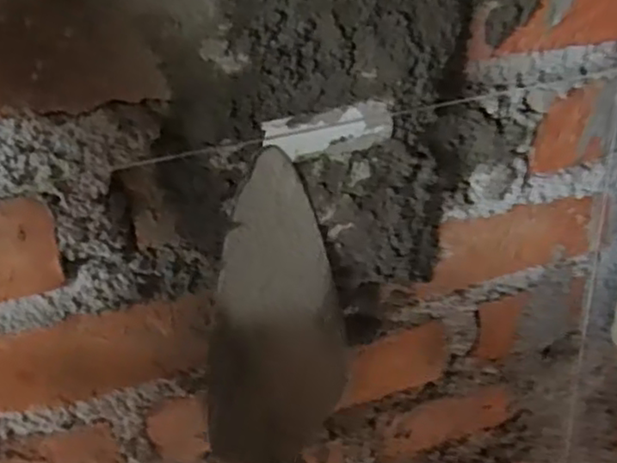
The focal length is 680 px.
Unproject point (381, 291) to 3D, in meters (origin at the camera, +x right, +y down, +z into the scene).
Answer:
(0.045, 0.037, 0.424)

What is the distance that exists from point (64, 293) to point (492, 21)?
0.867 feet

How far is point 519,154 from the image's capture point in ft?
1.310

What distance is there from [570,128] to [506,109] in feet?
0.160

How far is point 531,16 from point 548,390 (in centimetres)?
30.0

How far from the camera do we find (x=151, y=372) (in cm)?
38.4

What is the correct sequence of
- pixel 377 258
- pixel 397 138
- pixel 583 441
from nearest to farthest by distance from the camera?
1. pixel 397 138
2. pixel 377 258
3. pixel 583 441

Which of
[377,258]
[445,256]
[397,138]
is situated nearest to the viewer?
[397,138]

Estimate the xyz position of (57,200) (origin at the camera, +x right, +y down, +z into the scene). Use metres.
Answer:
(-0.119, -0.015, 0.321)

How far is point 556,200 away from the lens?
440mm

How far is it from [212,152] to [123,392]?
15.9cm

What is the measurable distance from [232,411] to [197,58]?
174mm

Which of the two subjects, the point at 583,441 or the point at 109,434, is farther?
the point at 583,441

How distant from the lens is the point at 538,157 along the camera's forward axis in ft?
1.358

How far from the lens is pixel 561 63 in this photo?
404 millimetres

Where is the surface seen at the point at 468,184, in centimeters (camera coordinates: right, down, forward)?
(9.5, -2.8, 40.6)

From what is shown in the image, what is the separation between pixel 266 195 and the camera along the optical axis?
1.059ft

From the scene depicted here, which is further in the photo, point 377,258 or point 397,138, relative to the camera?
point 377,258

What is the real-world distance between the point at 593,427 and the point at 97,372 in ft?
1.377

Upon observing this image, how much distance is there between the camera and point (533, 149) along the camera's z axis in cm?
41.0

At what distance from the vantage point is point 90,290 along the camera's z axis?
354 millimetres

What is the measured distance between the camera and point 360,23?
309 mm

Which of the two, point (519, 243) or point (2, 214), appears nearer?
point (2, 214)
